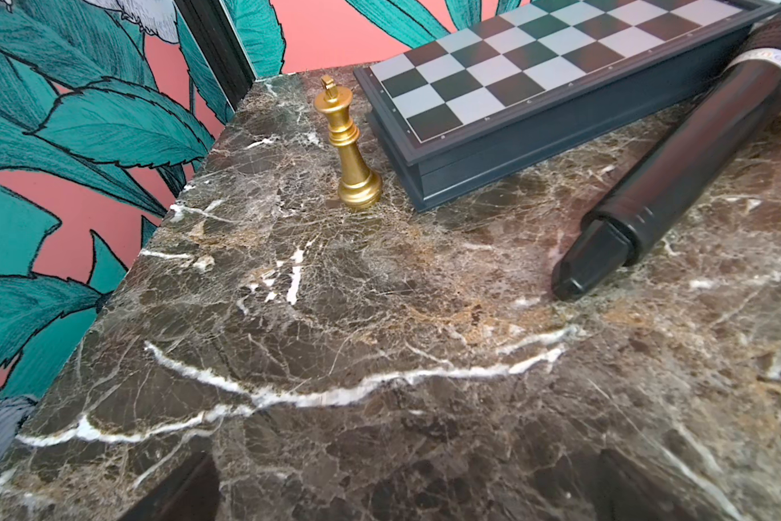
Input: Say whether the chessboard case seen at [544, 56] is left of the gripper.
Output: No.
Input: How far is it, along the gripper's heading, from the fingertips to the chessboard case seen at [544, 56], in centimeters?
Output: 22.2 centimeters.
